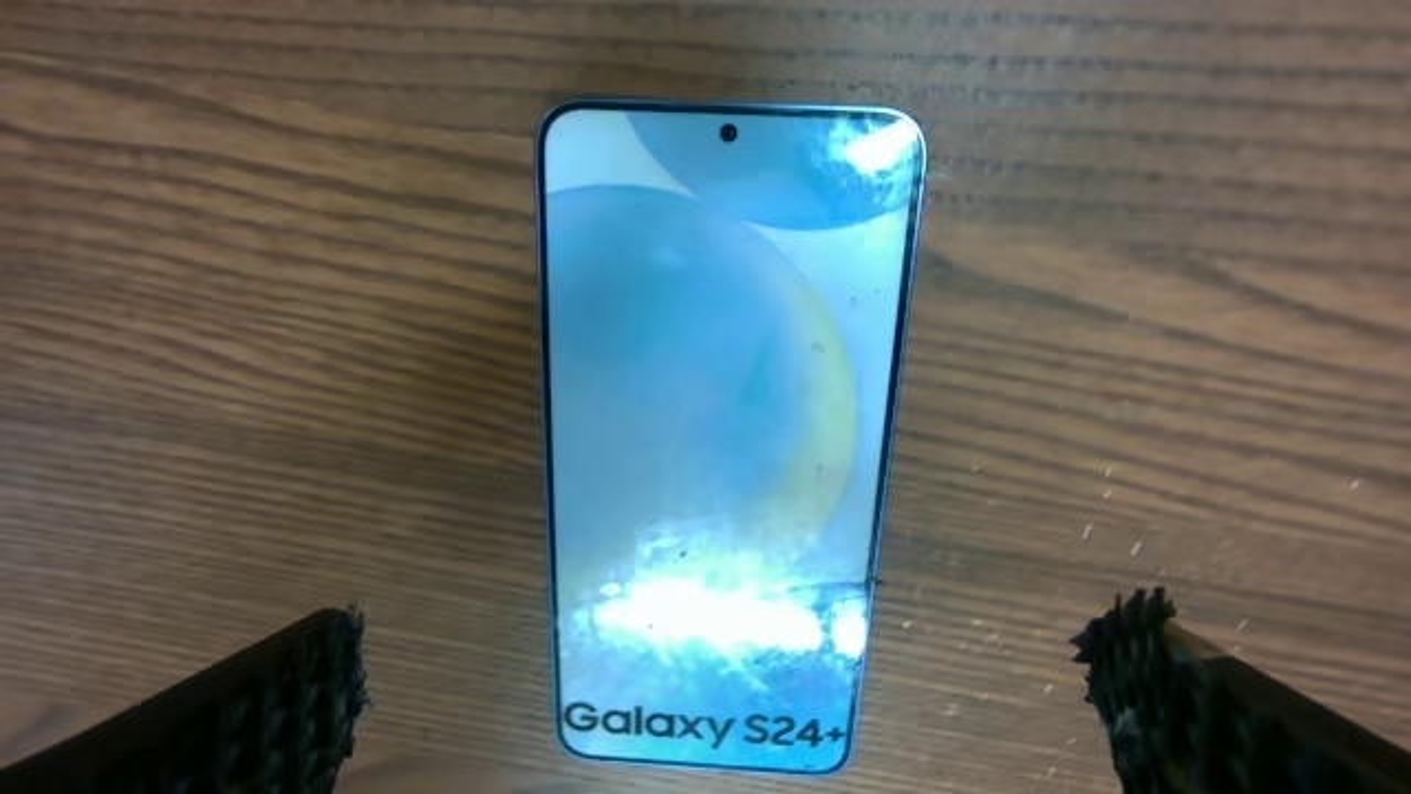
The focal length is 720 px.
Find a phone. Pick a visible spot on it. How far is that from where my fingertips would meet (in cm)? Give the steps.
Where the fingertips would meet: at (699, 652), depth ≈ 9.5 cm
Phone: at (733, 210), depth ≈ 14.2 cm
Ahead = object depth − fingertip depth = 14.2 − 9.5 = 4.7 cm
Right of the fingertips ≈ 0.6 cm
Down from the fingertips ≈ -7.1 cm
Total distance = √(ahead² + right² + down²) = √(4.7² + 0.6² + (-7.1)²) = 8.5 cm
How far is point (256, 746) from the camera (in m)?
0.07
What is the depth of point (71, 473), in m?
0.17
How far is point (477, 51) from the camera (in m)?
0.14
